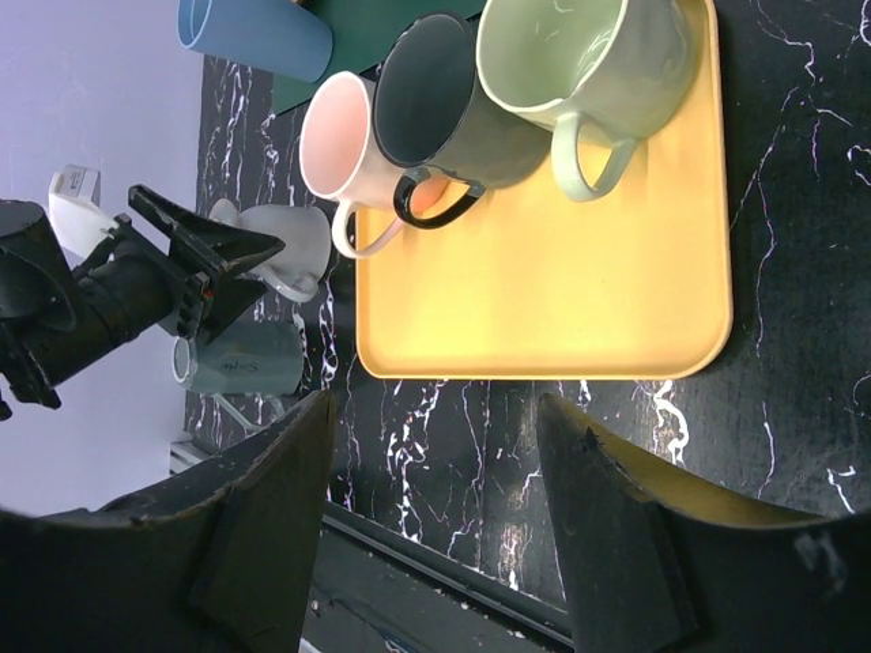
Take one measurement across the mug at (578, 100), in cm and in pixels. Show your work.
Physical span ≈ 10.2 cm
Endpoints: (494, 100), (681, 100)
Span in pixels = 681 - 494 = 187 px
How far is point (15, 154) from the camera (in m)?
0.670
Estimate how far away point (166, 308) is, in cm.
41.5
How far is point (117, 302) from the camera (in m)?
0.381
